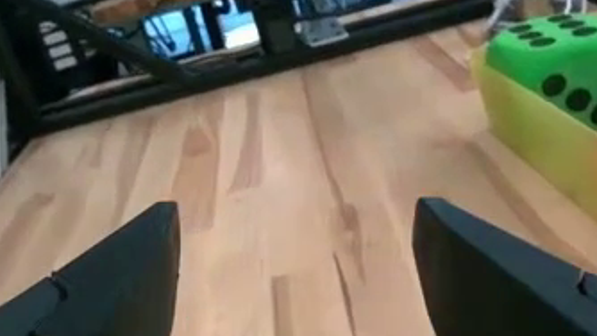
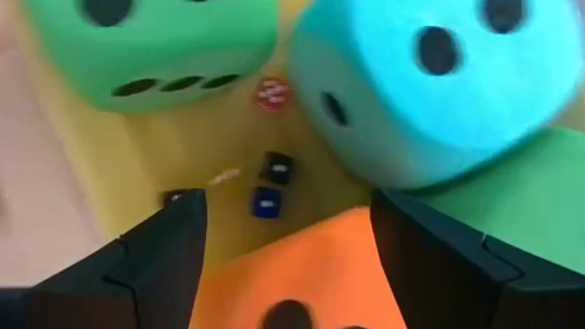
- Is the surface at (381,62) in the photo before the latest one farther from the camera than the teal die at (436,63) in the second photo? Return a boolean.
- True
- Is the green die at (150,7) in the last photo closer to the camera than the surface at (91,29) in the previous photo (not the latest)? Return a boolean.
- True
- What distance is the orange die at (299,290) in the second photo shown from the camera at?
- Roughly 115 mm.
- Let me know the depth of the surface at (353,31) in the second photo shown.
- Roughly 123 mm.
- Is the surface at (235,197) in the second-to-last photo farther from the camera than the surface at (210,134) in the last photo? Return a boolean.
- True
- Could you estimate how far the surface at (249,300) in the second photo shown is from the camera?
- Roughly 113 mm.
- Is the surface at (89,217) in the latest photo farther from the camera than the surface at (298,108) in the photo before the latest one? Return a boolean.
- False
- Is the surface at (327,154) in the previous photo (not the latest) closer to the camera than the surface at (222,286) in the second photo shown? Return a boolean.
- False
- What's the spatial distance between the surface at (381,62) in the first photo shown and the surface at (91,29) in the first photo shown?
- Roughly 354 mm.
